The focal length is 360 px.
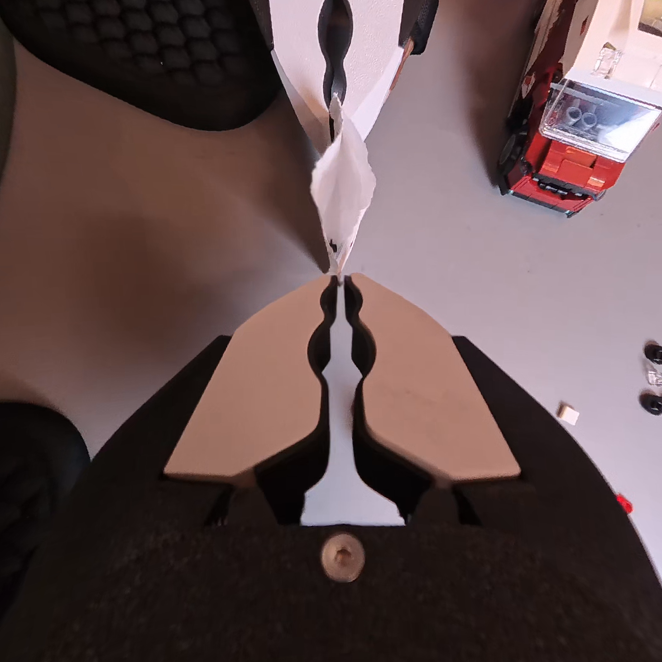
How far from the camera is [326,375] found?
21.2 centimetres

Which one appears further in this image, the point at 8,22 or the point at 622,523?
the point at 8,22

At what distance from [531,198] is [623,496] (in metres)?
0.17

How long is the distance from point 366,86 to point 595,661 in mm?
187

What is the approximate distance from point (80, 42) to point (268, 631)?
29.4 centimetres

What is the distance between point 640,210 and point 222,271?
0.26 m

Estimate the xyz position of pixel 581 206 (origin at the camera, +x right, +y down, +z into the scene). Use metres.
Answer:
(0.140, -0.071, 0.193)

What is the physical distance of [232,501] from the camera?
63mm

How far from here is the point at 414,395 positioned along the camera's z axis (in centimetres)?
7.9

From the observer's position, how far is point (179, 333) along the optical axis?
0.702 feet

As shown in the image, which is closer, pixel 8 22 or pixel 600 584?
pixel 600 584

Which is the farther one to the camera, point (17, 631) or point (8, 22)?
point (8, 22)

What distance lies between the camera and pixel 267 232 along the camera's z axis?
8.52 inches

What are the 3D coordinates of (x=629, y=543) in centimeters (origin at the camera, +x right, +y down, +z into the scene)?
(4.5, 3.1, 5.6)

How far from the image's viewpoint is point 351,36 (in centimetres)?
15.0

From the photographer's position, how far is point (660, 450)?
0.674 ft

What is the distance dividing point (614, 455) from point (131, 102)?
1.157 ft

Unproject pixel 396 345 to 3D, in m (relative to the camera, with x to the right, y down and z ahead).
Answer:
(0.017, 0.003, 0.093)

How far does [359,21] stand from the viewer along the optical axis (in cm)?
14.7

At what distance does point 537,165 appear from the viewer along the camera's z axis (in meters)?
0.18

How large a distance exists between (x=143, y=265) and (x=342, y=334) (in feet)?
0.41
